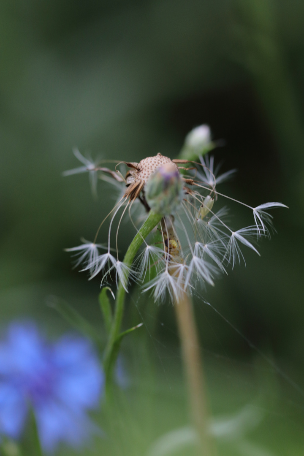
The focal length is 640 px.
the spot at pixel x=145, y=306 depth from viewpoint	5.6 in
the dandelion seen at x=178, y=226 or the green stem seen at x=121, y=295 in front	the green stem
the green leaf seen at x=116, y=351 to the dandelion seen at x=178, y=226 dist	1.3 in
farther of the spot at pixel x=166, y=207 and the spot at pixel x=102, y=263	the spot at pixel x=102, y=263
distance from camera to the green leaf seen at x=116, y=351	5.3 in
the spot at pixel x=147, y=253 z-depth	5.7 in
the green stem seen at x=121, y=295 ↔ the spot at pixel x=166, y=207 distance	0.9 in
